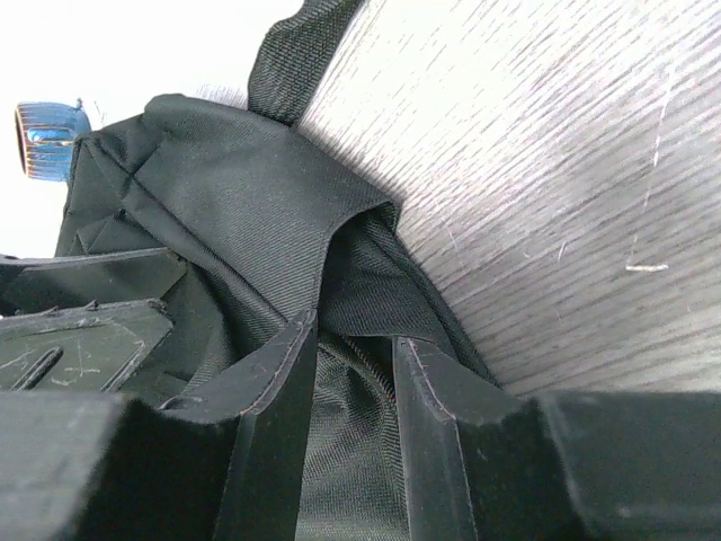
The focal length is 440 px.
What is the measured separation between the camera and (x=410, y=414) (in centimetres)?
9.2

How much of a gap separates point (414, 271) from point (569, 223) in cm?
5.3

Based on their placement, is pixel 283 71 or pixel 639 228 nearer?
pixel 639 228

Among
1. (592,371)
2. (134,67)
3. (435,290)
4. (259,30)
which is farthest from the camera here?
(134,67)

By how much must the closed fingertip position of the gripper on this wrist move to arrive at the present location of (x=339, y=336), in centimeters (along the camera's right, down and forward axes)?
(-0.5, 0.5, 0.2)

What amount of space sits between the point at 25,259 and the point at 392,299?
0.632 feet

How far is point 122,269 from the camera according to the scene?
0.22 metres

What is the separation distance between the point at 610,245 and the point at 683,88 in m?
0.04

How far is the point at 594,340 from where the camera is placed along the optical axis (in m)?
0.11

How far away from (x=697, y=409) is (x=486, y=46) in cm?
11.5

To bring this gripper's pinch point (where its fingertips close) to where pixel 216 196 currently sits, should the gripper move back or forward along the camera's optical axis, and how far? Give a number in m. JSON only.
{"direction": "forward", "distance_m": 0.052}

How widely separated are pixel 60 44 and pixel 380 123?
17.74 inches

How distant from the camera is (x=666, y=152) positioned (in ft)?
0.31

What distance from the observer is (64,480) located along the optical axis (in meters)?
0.03

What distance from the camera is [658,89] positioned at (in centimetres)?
9.4

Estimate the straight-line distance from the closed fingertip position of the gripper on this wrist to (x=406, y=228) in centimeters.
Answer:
3.8

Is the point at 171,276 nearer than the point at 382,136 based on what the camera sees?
No

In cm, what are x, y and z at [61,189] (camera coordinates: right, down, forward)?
(-42.7, -11.4, 62.0)

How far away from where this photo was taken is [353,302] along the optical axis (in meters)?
0.15

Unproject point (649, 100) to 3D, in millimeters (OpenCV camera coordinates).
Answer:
(63, -37, 96)

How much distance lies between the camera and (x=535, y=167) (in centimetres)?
11.7

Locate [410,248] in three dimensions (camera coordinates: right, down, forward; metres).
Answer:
(0.017, -0.008, 0.156)

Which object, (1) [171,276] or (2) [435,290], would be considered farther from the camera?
(1) [171,276]

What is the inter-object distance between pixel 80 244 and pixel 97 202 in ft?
0.09

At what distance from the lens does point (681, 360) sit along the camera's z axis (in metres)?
0.10

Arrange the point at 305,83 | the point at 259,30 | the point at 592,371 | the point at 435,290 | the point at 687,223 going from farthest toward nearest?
the point at 259,30
the point at 305,83
the point at 435,290
the point at 592,371
the point at 687,223

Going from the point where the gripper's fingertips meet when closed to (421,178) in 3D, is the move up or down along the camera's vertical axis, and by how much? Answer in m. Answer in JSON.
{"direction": "up", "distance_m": 0.049}
